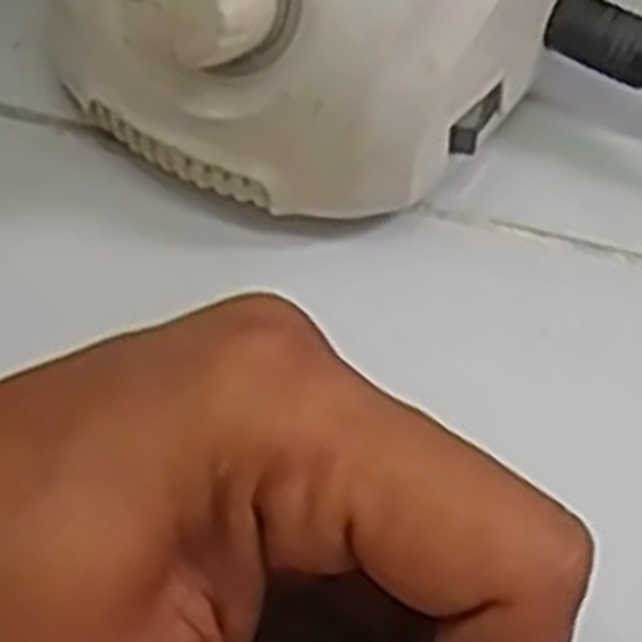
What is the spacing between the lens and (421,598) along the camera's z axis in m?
0.192

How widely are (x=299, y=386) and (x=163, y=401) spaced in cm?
1.9

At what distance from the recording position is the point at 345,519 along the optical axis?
0.623ft

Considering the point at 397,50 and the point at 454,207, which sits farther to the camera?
the point at 454,207

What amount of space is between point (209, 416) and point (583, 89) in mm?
166

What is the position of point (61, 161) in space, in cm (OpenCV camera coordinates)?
(-6.0, -3.7, 30.7)

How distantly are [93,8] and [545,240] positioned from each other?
11.3 centimetres

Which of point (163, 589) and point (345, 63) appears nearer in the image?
point (163, 589)

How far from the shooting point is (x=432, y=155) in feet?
0.924

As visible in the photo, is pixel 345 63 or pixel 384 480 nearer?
pixel 384 480

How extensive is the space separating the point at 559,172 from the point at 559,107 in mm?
18

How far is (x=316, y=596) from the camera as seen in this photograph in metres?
0.232

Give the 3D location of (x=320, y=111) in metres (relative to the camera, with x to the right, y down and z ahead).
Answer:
(0.000, -0.043, 0.267)

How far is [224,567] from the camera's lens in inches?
7.73

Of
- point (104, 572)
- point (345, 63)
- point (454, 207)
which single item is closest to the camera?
point (104, 572)

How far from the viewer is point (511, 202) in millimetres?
304

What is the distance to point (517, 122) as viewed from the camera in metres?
0.312

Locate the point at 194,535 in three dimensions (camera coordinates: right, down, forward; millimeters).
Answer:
(-18, 30, 192)

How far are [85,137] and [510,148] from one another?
10.1 centimetres

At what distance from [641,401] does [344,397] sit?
110 mm

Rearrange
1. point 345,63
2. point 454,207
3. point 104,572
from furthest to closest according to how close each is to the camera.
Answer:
1. point 454,207
2. point 345,63
3. point 104,572

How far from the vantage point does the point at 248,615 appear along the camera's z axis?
20.3cm

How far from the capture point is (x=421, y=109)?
27.1 cm
